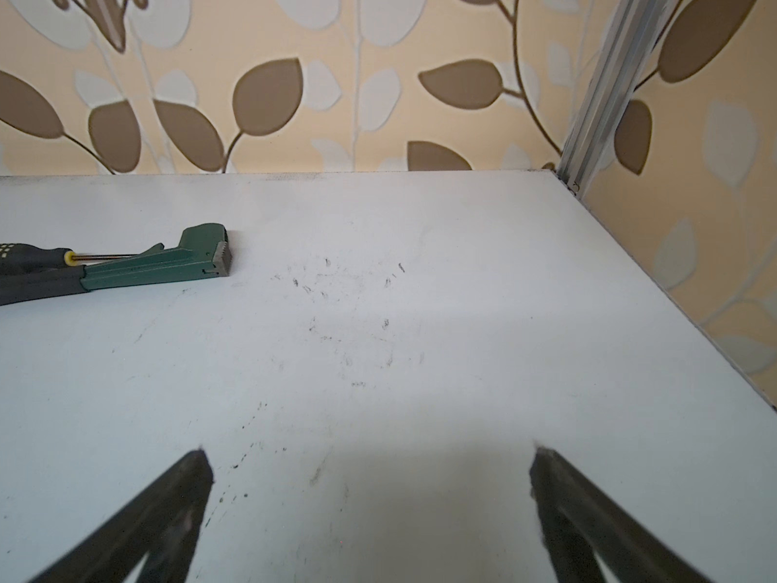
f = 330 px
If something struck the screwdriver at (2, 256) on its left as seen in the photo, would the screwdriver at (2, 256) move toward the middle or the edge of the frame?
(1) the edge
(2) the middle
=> 2
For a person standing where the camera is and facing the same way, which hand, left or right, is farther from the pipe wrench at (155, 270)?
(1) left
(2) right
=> 2
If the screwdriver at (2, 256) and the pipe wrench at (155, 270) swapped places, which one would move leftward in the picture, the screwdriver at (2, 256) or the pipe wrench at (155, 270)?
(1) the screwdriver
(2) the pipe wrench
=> 2
